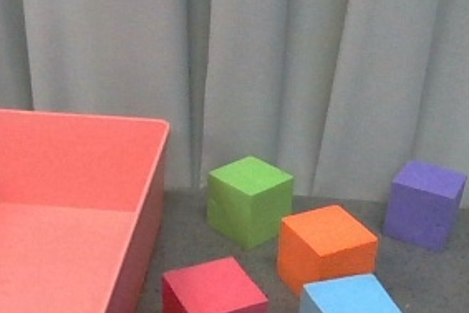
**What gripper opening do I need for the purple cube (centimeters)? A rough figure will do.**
6

